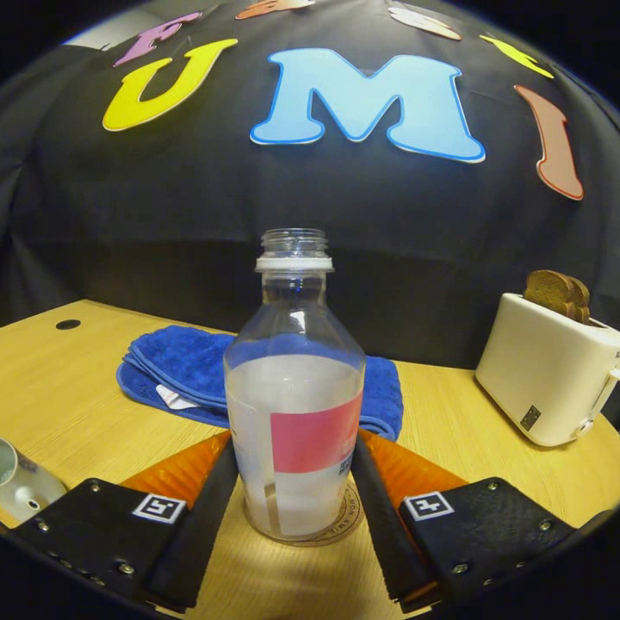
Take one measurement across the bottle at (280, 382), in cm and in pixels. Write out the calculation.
Actual size ≈ 4.8 cm
Endpoints: (225, 376), (362, 391)
Apparent size = √((362 − 225)² + (391 − 376)²) = 138 px
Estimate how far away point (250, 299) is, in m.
0.378
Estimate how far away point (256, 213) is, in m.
0.332
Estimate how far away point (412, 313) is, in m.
0.331
